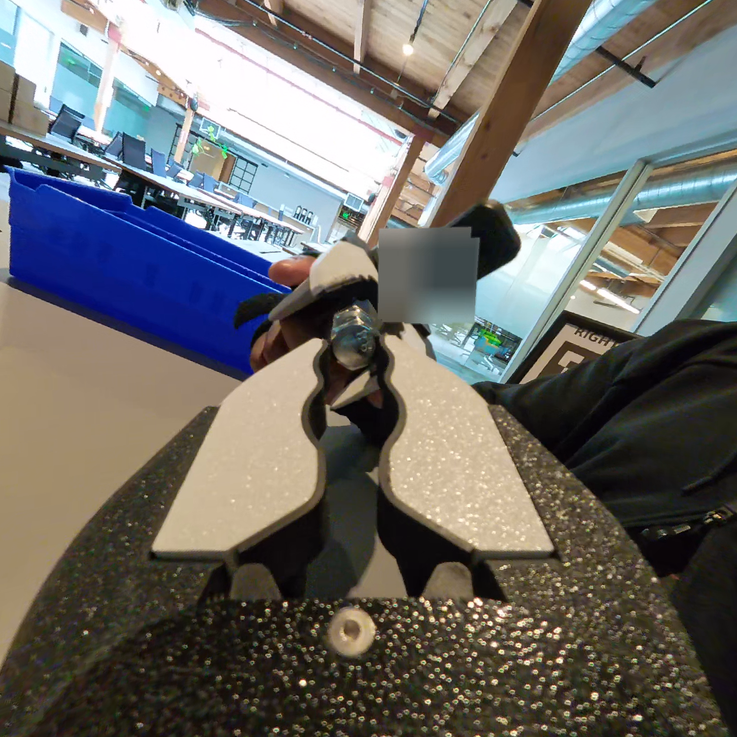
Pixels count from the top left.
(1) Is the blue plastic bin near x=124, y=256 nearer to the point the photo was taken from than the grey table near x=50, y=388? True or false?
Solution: false
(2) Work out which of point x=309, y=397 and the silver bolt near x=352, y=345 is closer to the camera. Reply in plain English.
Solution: Depth-wise, of point x=309, y=397 and the silver bolt near x=352, y=345, the nearer is point x=309, y=397.
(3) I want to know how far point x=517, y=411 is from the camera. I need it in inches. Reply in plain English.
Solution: From the lens, point x=517, y=411 is about 17.7 inches away.
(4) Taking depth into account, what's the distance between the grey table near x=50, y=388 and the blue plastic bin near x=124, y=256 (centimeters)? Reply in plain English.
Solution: The grey table near x=50, y=388 and the blue plastic bin near x=124, y=256 sit about 17.1 centimeters from each other.
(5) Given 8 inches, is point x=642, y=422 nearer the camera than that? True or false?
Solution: false
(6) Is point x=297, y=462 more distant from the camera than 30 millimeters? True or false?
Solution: true
